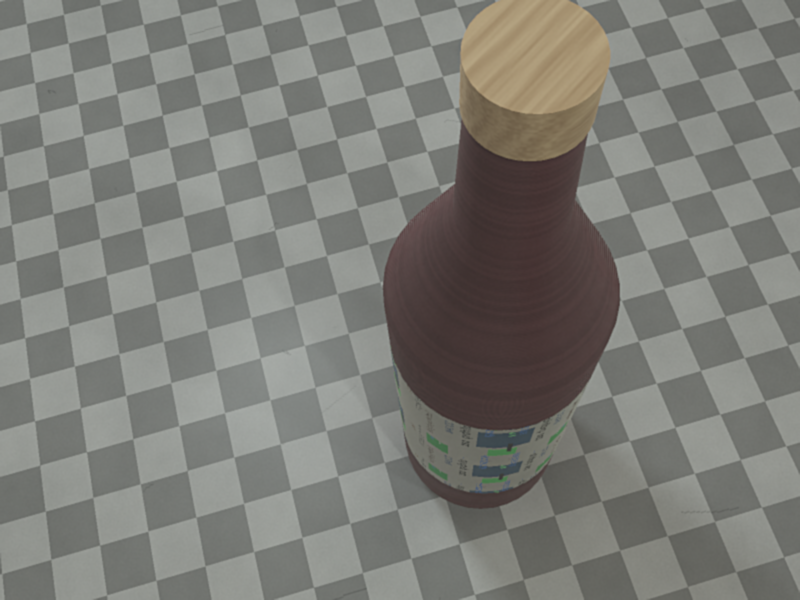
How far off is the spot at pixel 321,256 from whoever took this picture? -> 19.6 in
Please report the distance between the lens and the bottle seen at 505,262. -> 9.1 in
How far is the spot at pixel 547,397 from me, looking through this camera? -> 10.8 in
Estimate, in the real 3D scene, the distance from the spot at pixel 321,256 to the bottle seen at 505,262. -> 10.9 in
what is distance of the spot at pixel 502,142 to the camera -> 7.2 in
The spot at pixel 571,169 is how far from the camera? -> 7.8 in
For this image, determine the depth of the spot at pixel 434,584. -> 16.8 in
